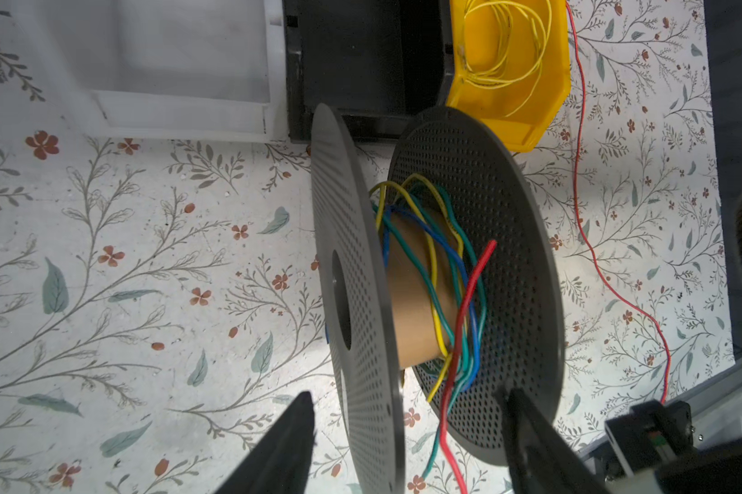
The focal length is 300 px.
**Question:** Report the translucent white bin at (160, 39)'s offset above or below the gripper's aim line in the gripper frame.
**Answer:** The up/down offset of the translucent white bin at (160, 39) from the tool axis, in the gripper frame, is 0.107 metres up.

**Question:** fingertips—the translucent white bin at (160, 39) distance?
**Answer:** The distance separating the translucent white bin from the fingertips is 0.294 metres.

